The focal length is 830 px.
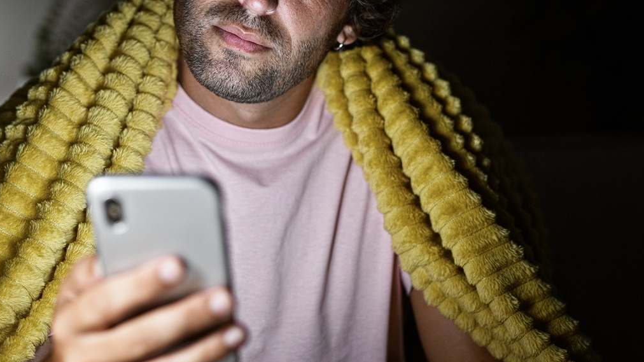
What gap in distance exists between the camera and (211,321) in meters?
0.59

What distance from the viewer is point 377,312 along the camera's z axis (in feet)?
4.17

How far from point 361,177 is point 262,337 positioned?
29cm

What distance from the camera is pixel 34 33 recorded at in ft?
8.68

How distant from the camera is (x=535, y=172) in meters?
1.68

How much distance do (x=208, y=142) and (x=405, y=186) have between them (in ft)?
0.96

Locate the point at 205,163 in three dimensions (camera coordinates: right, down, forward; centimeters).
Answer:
(-17, -3, 122)

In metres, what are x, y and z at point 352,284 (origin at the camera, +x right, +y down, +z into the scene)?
(0.04, 0.15, 1.26)

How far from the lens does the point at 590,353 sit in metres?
1.23

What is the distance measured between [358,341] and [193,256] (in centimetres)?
67

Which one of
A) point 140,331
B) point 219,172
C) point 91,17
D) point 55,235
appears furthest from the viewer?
point 91,17

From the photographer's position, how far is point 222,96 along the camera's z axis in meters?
1.21

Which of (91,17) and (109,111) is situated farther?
(91,17)

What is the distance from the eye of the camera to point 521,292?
1177 millimetres

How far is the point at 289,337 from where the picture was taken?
121 cm

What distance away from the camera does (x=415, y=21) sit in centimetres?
290

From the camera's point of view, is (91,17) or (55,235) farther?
(91,17)

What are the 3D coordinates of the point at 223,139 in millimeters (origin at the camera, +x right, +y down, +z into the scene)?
(-147, -63, 1227)

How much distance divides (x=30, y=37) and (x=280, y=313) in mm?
1822

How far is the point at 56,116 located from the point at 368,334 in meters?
0.56

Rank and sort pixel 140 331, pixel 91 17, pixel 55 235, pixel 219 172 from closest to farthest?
1. pixel 140 331
2. pixel 55 235
3. pixel 219 172
4. pixel 91 17

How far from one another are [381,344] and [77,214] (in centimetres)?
50

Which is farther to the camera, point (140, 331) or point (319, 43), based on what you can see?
point (319, 43)
